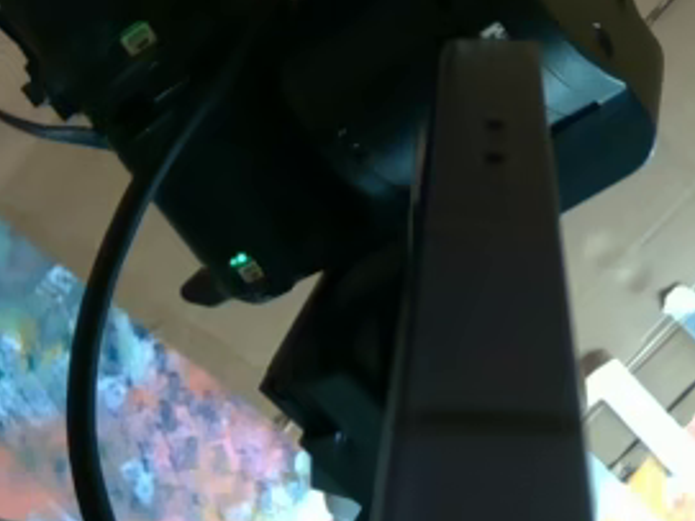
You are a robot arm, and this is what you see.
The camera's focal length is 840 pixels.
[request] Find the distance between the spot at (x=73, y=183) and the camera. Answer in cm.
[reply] 99.8 cm
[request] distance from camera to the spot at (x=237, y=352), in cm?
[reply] 109.2 cm
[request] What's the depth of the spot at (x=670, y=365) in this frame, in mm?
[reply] 1071 mm
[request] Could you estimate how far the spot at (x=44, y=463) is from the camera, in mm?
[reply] 1139 mm
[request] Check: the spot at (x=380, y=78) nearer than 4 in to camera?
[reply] no
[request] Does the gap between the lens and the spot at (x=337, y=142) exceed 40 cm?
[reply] no
